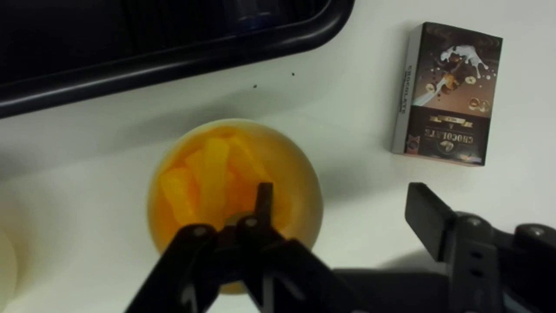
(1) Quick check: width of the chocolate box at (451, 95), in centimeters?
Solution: about 5.2 cm
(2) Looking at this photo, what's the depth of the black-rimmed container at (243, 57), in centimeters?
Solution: about 15.7 cm
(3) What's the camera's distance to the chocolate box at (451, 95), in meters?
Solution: about 0.185 m
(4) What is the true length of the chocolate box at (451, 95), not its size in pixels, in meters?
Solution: about 0.077 m
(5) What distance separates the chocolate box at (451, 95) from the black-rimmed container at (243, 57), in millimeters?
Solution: about 122 mm
